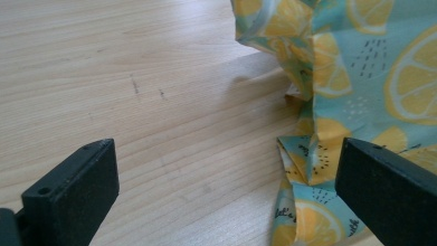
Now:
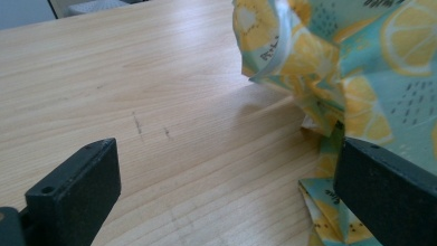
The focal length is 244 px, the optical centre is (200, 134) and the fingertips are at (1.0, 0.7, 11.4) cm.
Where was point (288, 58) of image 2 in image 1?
[271, 19]
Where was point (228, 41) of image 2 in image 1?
[226, 15]
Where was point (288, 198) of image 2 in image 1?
[267, 153]
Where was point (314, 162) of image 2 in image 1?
[294, 125]
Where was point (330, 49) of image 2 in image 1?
[310, 13]
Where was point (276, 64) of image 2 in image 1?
[260, 24]
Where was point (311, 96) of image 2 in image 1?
[293, 60]
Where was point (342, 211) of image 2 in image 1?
[310, 160]
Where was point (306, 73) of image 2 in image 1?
[288, 34]
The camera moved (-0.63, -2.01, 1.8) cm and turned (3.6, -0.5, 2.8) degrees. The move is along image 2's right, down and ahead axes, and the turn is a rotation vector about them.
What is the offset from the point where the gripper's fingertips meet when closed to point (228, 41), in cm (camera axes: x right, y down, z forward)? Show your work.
In image 1: (226, 15)
Lens distortion: small
With the camera's turn undone = (226, 15) rotated by (-3.6, 0.5, -2.8) degrees = (222, 32)
Shift in y = 32 - 41 = -9 px, too small to triangulate
Depth by eye ≈ 30.7 cm
Right of the camera = (x - centre x) × depth / focal length = (228 - 200) × 30.7 / 244 = 3.5 cm
Down from the camera = (y - centre y) × depth / focal length = (41 - 134) × 30.7 / 244 = -11.7 cm
From the fingertips = (right, down, depth) - fingertips = (3.5, -11.7, 30.7) - (1.0, 0.7, 11.4) = (2.5, -12.4, 19.3) cm
Between the fingers? no
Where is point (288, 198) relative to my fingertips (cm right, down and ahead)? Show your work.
In image 1: (267, 153)
Lens distortion: small
With the camera's turn undone = (267, 153) rotated by (-3.6, 0.5, -2.8) degrees = (271, 165)
Shift in y = 165 - 198 = -33 px
Pixels from centre = 165 - 134 = 31 px
Depth = (focal length × move down - pixels from centre × move ahead) / shift = (244 × (-2.01) - 31 × 1.8) / (-33) = (-490.44 - 55.8) / (-33) = -546.24 / (-33) = 16.6 cm
Right of the camera = (x - centre x) × depth / focal length = (288 - 200) × 16.6 / 244 = 6.0 cm
Down from the camera = (y - centre y) × depth / focal length = (198 - 134) × 16.6 / 244 = 4.4 cm
From the fingertips = (right, down, depth) - fingertips = (6.0, 4.4, 16.6) - (1.0, 0.7, 11.4) = (5.0, 3.7, 5.2) cm
Between the fingers? no
